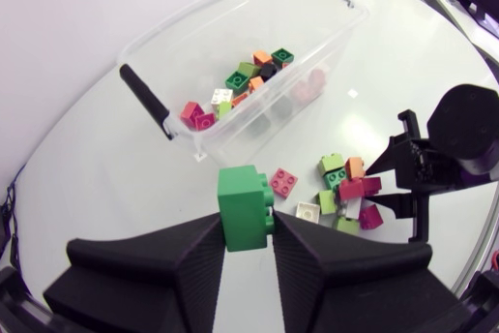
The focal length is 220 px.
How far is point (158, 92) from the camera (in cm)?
28.8
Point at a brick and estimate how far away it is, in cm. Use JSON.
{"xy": [244, 205], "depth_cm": 9.6}
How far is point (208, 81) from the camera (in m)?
0.35
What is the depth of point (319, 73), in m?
0.27
